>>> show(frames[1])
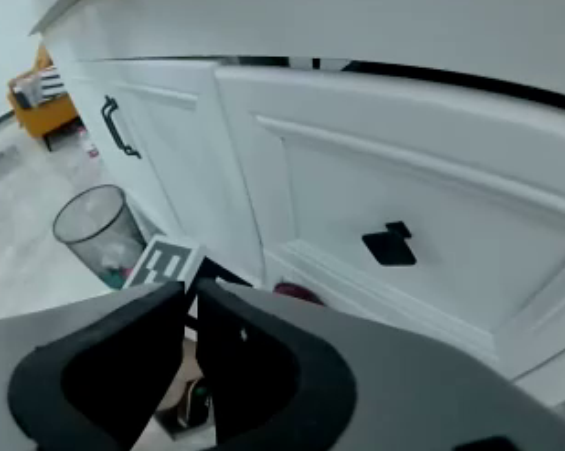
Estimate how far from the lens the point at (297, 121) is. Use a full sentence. The point at (297, 121) sits 16.8 centimetres from the camera.
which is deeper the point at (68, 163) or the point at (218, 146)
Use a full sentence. When the point at (68, 163) and the point at (218, 146) are compared by camera distance, the farther is the point at (68, 163).
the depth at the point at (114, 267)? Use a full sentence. The distance from the camera to the point at (114, 267) is 71.3 centimetres.
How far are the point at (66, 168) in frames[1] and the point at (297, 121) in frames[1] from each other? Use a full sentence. The point at (66, 168) in frames[1] and the point at (297, 121) in frames[1] are 168.8 centimetres apart.
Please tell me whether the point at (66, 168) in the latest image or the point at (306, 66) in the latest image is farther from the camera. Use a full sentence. Of the point at (66, 168) in the latest image and the point at (306, 66) in the latest image, the one farther from the camera is the point at (66, 168) in the latest image.
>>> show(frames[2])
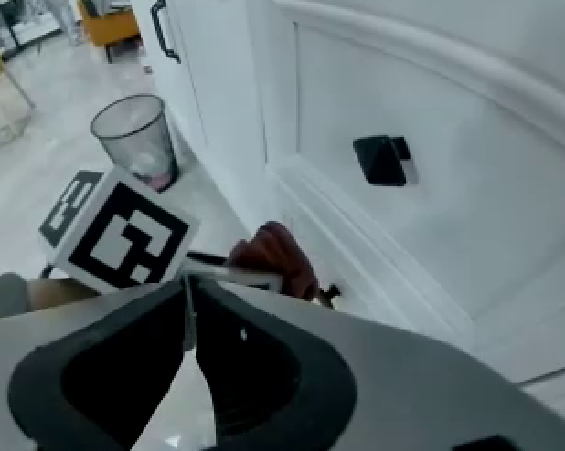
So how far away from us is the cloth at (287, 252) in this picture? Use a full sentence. Measured from the camera, the cloth at (287, 252) is 26.3 centimetres away.
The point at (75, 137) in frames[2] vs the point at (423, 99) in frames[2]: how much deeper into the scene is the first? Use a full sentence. The offset in depth of the point at (75, 137) in frames[2] relative to the point at (423, 99) in frames[2] is 87.4 centimetres.
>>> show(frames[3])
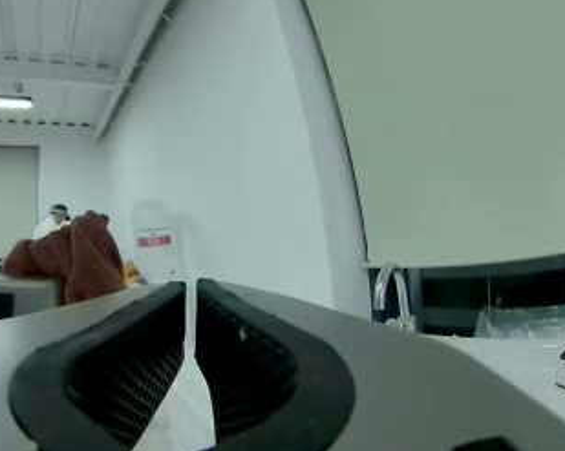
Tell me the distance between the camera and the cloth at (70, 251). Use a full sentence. The camera is separated from the cloth at (70, 251) by 14.0 centimetres.
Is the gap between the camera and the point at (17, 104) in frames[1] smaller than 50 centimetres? no
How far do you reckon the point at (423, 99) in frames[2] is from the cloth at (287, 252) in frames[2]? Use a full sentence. The straight-line distance between the point at (423, 99) in frames[2] and the cloth at (287, 252) in frames[2] is 17.1 centimetres.
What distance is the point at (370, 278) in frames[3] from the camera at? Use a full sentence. From the lens, the point at (370, 278) in frames[3] is about 103.9 centimetres away.
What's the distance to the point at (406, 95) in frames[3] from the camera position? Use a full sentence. The z-distance from the camera to the point at (406, 95) in frames[3] is 81.8 centimetres.
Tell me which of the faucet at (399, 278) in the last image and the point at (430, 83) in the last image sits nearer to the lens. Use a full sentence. In the comparison between the faucet at (399, 278) in the last image and the point at (430, 83) in the last image, the closer to the camera is the faucet at (399, 278) in the last image.
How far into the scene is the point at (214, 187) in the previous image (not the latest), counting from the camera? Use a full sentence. Measured from the camera, the point at (214, 187) in the previous image (not the latest) is 83.4 centimetres away.
